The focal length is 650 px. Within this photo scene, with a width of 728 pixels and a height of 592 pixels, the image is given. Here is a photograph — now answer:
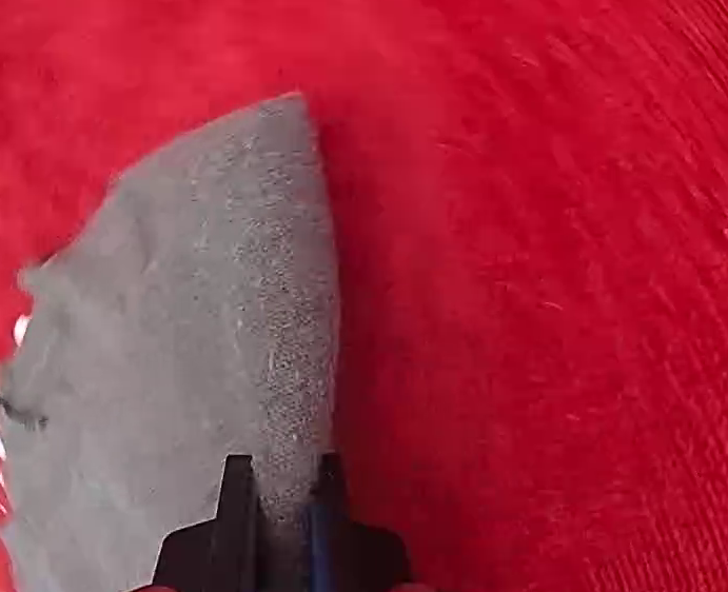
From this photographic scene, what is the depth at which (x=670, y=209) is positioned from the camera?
0.10m

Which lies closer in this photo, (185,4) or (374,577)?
(374,577)

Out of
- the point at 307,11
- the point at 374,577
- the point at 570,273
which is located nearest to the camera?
the point at 374,577

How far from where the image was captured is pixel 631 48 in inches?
3.84

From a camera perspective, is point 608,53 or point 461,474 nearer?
point 608,53

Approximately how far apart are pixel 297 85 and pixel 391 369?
71mm

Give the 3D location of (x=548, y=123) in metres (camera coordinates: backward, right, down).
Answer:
(-0.111, 0.034, -0.031)

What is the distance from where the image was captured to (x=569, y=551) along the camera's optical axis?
0.382 feet

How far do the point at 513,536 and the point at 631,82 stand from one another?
0.09m

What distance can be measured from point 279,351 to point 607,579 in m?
0.08

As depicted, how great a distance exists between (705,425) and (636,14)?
6.9 cm

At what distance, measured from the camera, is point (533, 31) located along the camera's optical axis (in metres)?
0.11

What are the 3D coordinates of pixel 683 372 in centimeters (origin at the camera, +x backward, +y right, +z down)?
(-10.0, 5.4, 1.2)

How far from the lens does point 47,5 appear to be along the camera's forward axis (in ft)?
0.53

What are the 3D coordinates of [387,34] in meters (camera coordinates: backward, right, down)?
(-0.130, 0.006, -0.055)

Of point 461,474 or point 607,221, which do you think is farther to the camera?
point 461,474

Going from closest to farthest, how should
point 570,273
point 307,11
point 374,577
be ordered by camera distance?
1. point 374,577
2. point 570,273
3. point 307,11

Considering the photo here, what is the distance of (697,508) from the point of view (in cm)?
9.9

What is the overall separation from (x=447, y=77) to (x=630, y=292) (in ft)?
0.18

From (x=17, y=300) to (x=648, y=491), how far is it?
292 mm

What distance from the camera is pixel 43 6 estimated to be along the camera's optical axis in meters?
0.16

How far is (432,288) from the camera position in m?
0.13

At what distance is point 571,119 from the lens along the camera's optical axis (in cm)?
10.8
